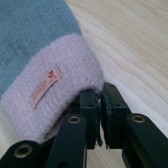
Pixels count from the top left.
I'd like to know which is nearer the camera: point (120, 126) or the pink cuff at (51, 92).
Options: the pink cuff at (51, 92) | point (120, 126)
point (120, 126)
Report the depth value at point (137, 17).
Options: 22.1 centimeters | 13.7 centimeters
22.1 centimeters
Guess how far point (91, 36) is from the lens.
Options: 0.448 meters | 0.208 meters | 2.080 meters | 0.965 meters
0.208 meters
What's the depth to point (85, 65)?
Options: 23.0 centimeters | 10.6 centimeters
10.6 centimeters
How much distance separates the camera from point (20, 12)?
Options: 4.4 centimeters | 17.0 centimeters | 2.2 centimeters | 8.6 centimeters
17.0 centimeters
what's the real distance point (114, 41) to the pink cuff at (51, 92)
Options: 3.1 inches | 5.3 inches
5.3 inches
